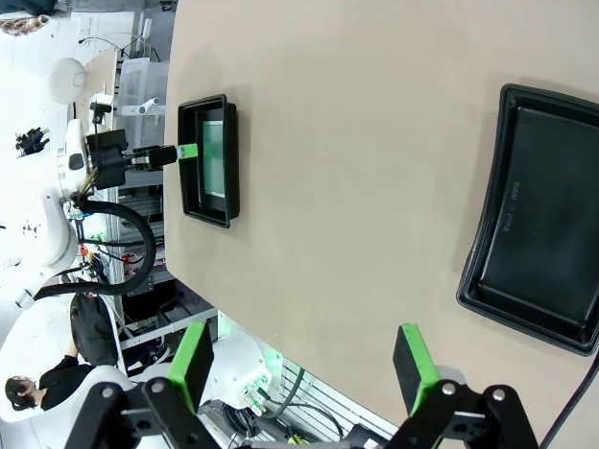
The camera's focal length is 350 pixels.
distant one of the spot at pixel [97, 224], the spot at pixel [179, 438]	the spot at pixel [97, 224]
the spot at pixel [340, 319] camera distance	40.8cm
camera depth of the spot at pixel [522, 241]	25.3cm
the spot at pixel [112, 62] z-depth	119.6cm
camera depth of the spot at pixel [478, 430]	8.1cm
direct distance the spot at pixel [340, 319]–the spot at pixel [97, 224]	151.0cm
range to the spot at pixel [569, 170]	21.6cm
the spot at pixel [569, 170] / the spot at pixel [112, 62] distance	154.8cm
